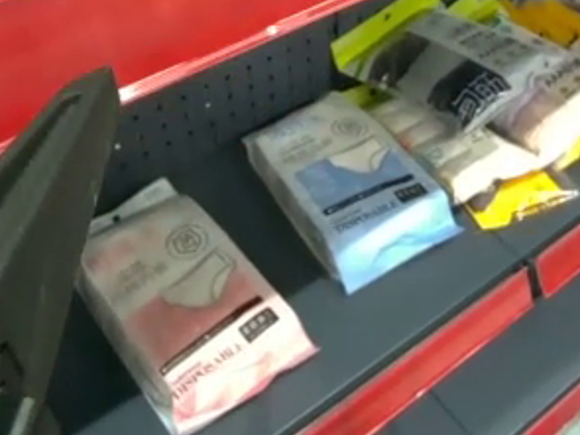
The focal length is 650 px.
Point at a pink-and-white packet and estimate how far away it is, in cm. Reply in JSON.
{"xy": [201, 327], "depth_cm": 49.5}
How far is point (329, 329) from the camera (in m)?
0.528
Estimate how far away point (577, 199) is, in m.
0.619
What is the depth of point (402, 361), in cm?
52.2
